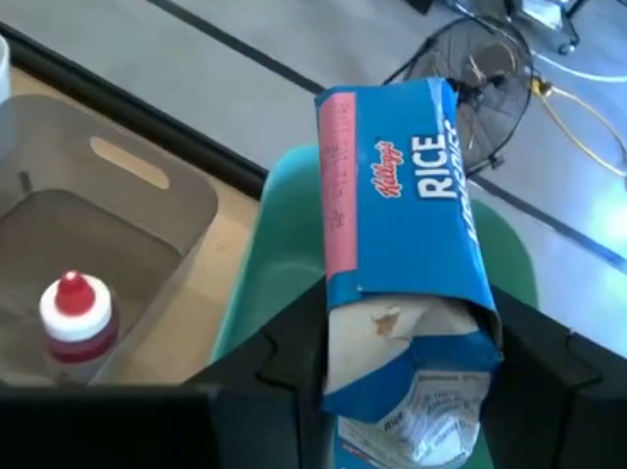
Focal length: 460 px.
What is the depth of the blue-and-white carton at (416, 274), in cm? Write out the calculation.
Real span ≈ 2.7 cm
Endpoints: (326, 277), (484, 273)
Apparent span = √((484 − 326)² + (277 − 273)²) = 158 px
Distance = focal length × real span ÷ apparent span = 460 × 2.7 ÷ 158 = 7.9 cm
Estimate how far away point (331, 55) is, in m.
2.01
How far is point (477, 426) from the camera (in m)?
0.09
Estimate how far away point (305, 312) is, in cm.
8.2
